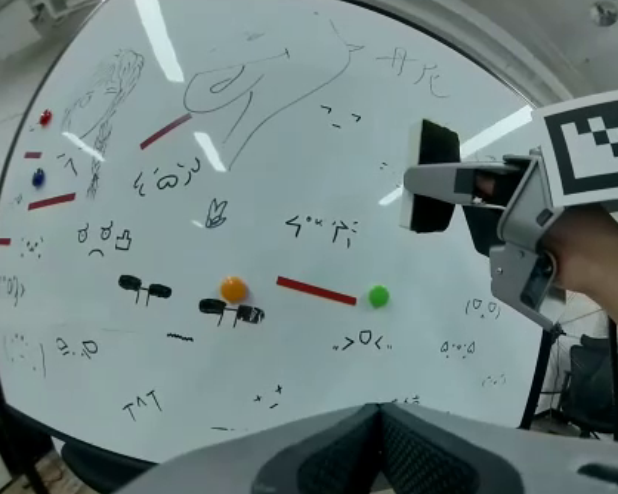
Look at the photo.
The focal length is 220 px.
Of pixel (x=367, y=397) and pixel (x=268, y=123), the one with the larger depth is pixel (x=268, y=123).
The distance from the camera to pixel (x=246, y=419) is 25.6 cm.
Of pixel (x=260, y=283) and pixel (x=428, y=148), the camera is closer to pixel (x=428, y=148).
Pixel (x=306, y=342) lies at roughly 27.6 cm from the camera.
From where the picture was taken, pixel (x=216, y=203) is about 29.2 cm away.
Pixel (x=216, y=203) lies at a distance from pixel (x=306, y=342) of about 21.0 cm.
